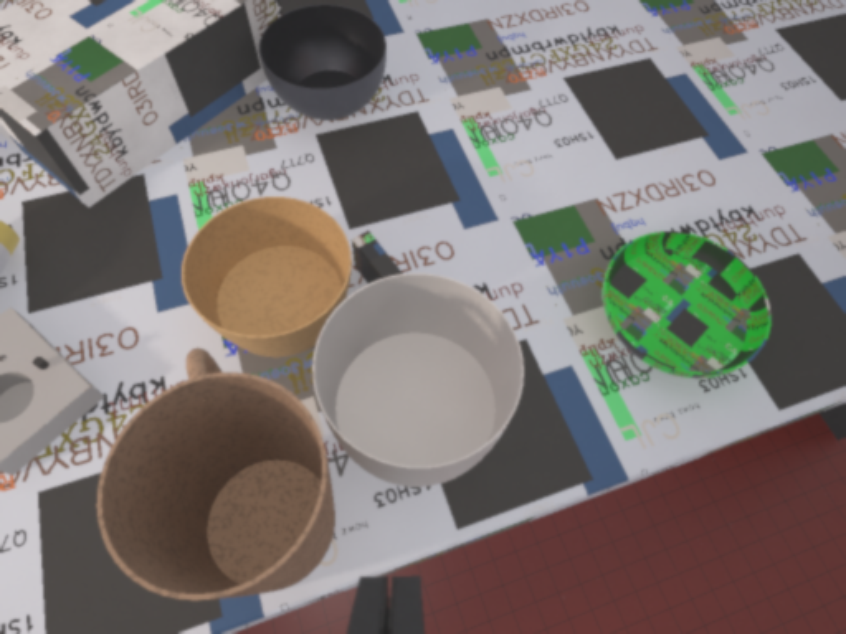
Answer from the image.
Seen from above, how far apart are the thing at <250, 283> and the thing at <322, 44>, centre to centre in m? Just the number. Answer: 0.223
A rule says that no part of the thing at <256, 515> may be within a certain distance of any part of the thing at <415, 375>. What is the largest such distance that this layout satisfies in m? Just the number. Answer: 0.012
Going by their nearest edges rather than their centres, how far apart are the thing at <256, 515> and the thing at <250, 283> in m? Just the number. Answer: 0.026
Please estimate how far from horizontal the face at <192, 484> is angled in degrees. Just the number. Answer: 86
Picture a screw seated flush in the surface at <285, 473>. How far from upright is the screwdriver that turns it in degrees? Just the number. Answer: 0
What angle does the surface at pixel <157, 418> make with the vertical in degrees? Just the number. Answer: 3
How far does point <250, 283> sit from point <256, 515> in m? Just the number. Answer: 0.172
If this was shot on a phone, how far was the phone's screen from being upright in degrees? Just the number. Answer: 62
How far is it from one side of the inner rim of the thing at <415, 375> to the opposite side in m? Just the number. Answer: 0.121
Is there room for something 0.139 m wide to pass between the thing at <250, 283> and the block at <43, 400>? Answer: No.
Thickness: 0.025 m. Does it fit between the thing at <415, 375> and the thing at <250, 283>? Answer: No.
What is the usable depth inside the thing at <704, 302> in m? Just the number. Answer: 0.018
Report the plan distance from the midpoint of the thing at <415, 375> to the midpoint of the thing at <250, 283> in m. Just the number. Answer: 0.133
